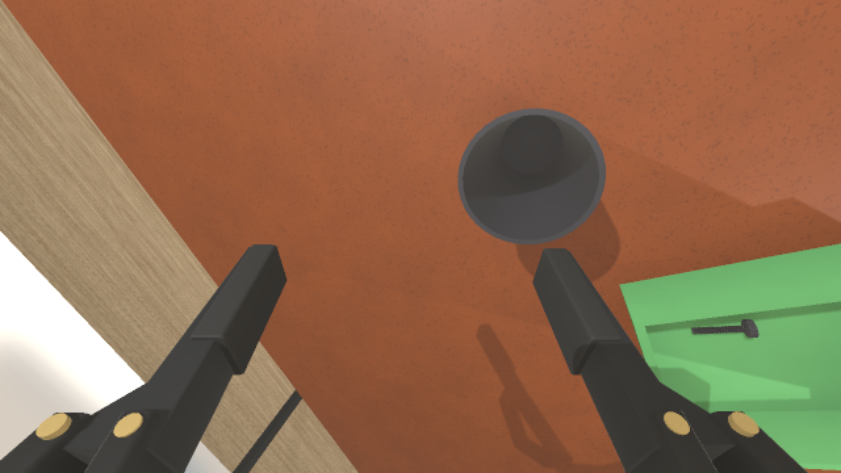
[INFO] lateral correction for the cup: Right: 96mm
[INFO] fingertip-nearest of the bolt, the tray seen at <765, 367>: The bolt
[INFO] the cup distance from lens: 255mm
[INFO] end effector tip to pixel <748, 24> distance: 248mm
